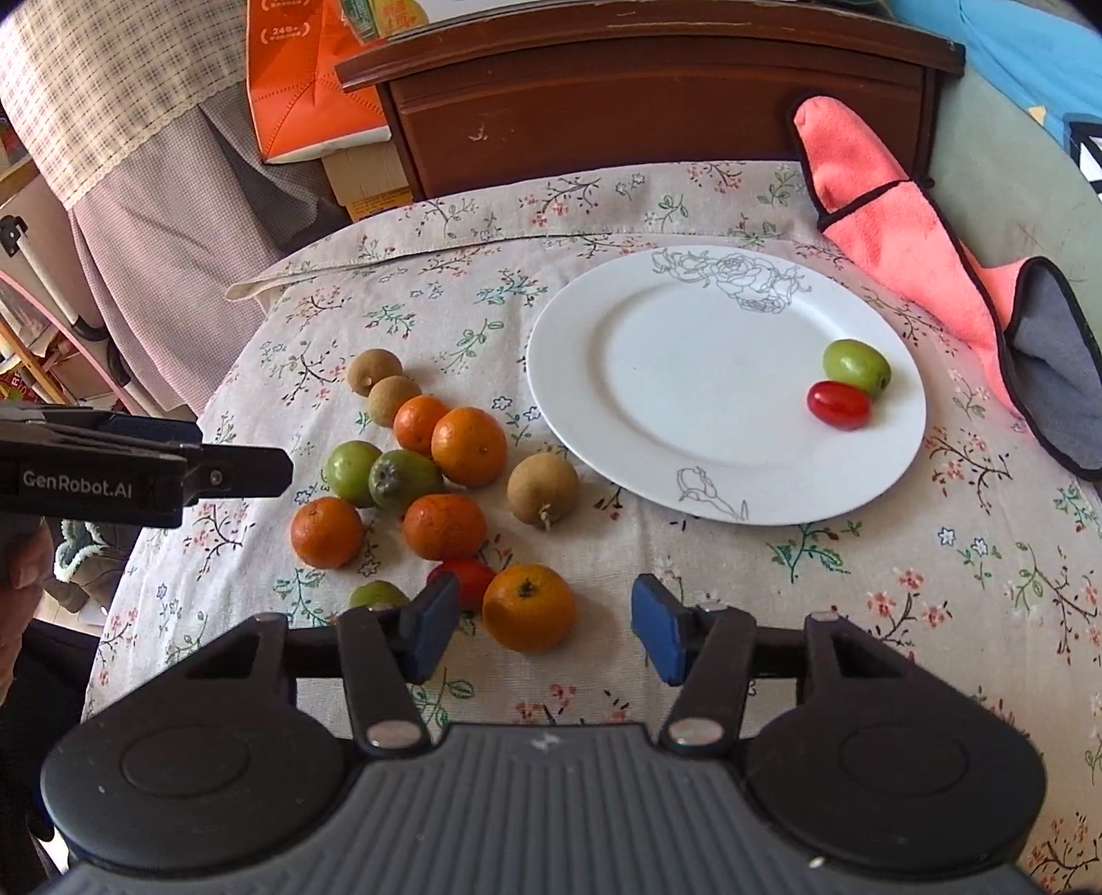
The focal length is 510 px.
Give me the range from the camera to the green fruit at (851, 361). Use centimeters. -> about 21cm
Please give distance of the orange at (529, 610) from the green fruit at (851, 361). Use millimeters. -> about 182mm
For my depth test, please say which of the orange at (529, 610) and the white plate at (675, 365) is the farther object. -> the white plate
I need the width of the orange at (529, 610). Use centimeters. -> about 3cm
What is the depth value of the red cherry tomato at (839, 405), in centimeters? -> about 20cm
